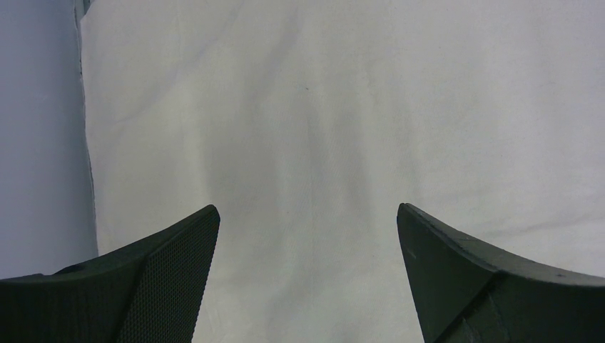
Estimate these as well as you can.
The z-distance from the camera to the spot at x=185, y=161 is 30.0 cm.
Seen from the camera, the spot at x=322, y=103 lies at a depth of 29.6 cm.
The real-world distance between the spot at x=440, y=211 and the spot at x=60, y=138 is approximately 37.5 cm.
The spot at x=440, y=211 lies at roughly 28.2 cm from the camera.
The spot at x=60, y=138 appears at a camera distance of 30.3 cm.
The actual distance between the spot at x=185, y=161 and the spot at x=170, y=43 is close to 12.3 cm.
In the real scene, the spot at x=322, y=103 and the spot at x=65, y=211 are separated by 26.9 cm, point to point.
